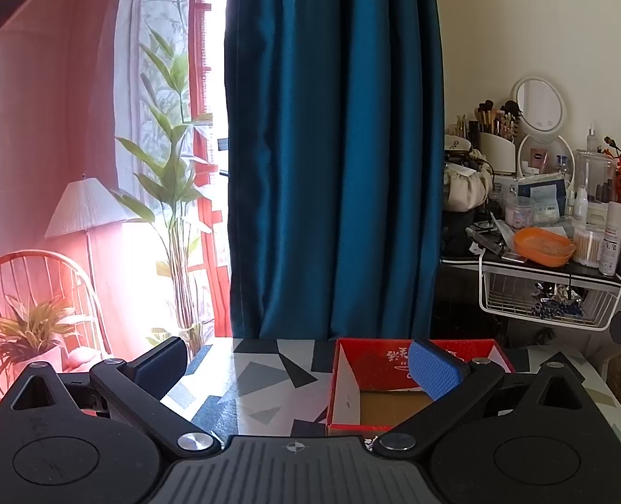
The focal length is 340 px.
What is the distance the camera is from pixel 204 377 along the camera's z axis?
2.237 ft

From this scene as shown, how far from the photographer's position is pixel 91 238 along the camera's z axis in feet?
2.366

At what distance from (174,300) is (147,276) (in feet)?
0.448

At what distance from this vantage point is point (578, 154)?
79.5cm

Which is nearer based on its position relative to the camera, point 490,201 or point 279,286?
point 279,286

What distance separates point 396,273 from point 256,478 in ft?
2.288

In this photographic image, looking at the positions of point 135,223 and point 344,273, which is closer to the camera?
point 344,273

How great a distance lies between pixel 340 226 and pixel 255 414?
39.6 cm

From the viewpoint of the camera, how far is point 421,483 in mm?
47

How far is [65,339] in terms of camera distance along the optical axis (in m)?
0.667

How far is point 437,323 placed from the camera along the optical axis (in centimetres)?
101.1

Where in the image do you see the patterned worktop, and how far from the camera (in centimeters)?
(257,377), 69.0 centimeters

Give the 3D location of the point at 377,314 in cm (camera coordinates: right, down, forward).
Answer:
(15.2, 14.0, 76.3)

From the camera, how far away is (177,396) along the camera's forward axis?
2.006 ft

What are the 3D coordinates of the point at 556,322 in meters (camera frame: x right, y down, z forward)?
(0.517, 0.144, 0.572)

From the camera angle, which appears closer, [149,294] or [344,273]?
[344,273]

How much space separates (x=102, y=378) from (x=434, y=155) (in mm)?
675

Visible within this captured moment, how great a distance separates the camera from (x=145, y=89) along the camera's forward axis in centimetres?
78.7
